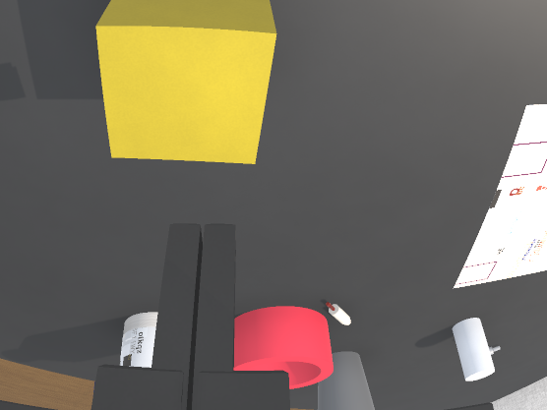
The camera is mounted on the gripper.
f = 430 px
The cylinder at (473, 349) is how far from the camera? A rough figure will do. 419 mm
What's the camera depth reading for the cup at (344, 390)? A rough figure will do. 438 mm
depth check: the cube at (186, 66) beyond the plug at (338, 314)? nope
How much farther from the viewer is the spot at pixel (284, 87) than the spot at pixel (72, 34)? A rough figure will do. 35 mm
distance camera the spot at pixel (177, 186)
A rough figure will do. 254 mm
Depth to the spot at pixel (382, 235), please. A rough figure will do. 307 mm
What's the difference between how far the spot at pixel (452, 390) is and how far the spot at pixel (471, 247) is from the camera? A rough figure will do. 362 mm
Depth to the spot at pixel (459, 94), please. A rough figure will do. 216 mm
